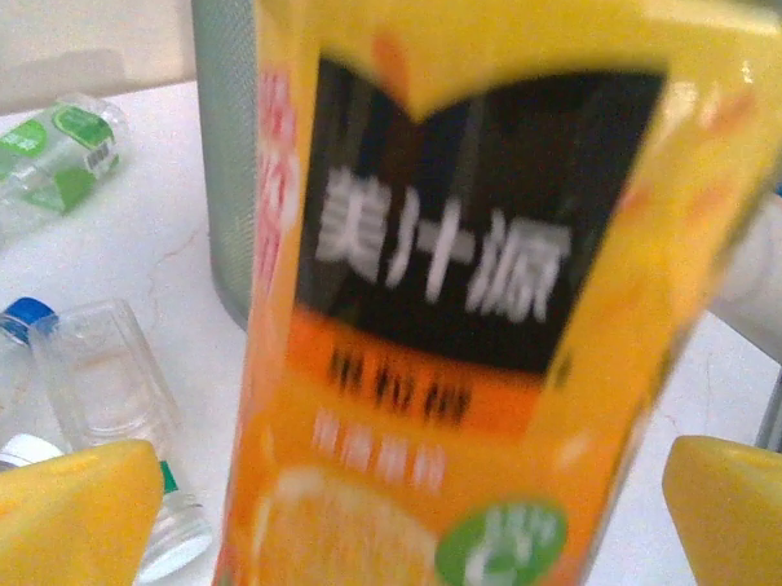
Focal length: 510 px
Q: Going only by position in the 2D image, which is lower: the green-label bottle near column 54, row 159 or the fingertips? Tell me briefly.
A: In the 2D image, the fingertips appear lower than the green-label bottle near column 54, row 159.
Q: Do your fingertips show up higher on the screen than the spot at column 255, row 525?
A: Yes.
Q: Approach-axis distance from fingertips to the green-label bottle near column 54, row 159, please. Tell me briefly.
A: About 0.324 meters along the axis.
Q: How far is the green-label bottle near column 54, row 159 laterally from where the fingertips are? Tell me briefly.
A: Best guess: 0.278 meters left.
